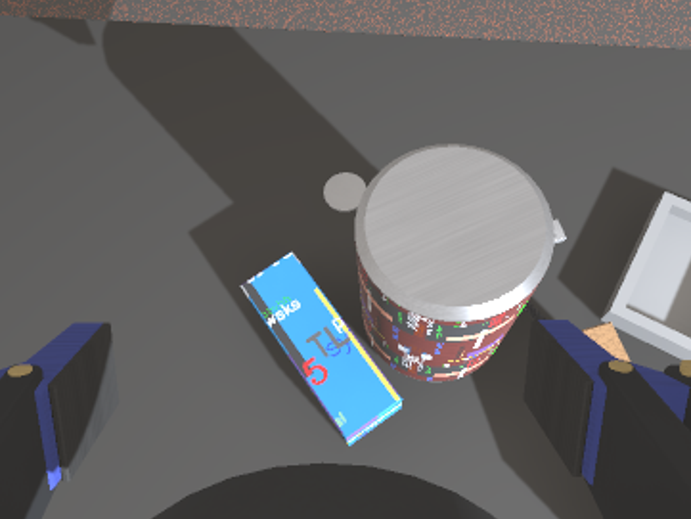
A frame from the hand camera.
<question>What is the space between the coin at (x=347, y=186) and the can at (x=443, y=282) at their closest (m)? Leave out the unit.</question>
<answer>0.04</answer>
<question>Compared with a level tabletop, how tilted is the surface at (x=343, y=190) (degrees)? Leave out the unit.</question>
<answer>0</answer>
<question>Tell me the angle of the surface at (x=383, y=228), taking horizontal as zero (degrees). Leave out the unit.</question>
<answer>0</answer>
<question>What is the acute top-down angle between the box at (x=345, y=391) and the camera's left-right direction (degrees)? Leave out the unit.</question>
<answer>55</answer>
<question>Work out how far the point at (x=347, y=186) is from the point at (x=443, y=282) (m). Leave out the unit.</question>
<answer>0.15</answer>
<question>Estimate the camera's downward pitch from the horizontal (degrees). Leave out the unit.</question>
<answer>66</answer>
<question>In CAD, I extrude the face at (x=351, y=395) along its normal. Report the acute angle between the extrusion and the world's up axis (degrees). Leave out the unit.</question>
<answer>0</answer>
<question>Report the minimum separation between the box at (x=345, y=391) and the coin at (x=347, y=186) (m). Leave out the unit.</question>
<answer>0.04</answer>
